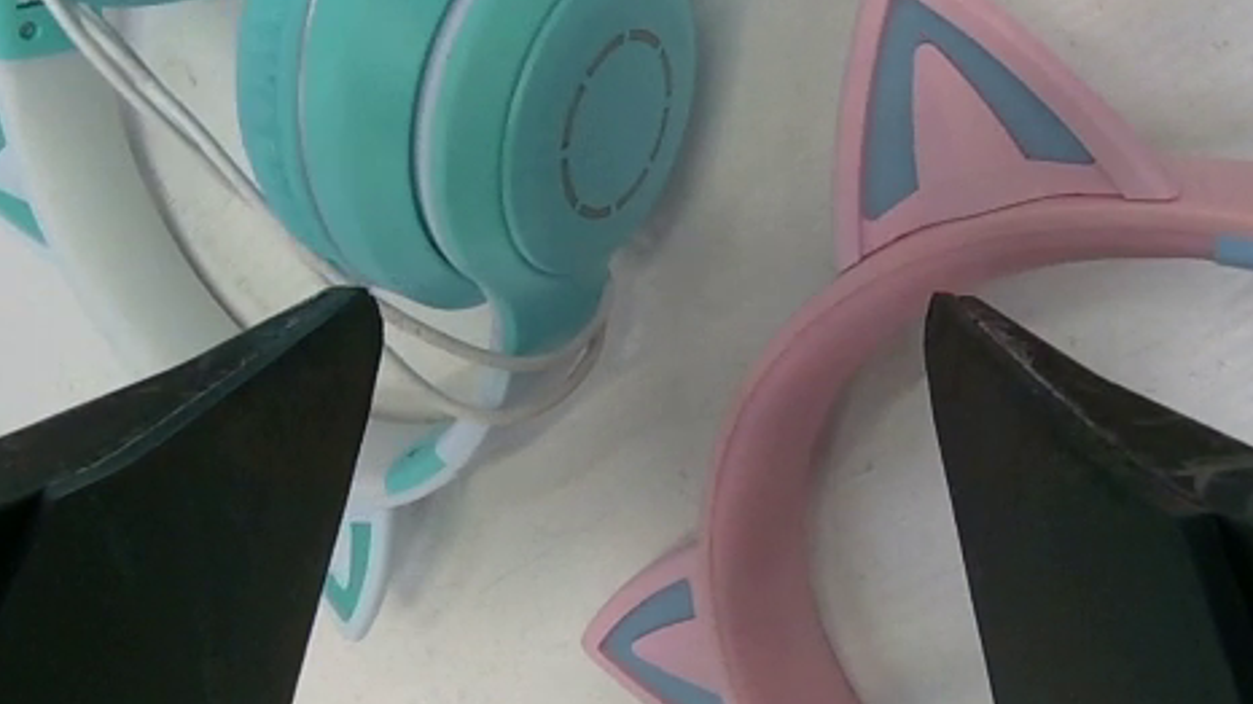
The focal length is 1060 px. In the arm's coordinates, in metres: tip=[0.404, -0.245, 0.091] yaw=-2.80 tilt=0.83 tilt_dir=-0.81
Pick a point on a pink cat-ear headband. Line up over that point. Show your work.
Pink cat-ear headband: at (775, 433)
Spot straight below the gripper: (802, 237)
Error right in the picture ≈ 0.002 m
Error up in the picture ≈ -0.035 m
Picture right, in the arm's axes = (cos(yaw), sin(yaw)) = (cos(-2.80), sin(-2.80)) = (-0.942, -0.335)
Picture up, in the arm's axes = (-sin(yaw), cos(yaw)) = (0.335, -0.942)
Move = error right * picture right + error up * picture up = 0.002 * (-0.942, -0.335) + (-0.035) * (0.335, -0.942) = (-0.014, 0.032) m
Goal = tip + move = (0.404, -0.245) + (-0.014, 0.032) = (0.390, -0.213) m
Distance to move = sqrt((-0.014)^2 + 0.032^2) = 0.035 m
Lined up already (within 0.02 m)? 0.035 >= 0.02, so no
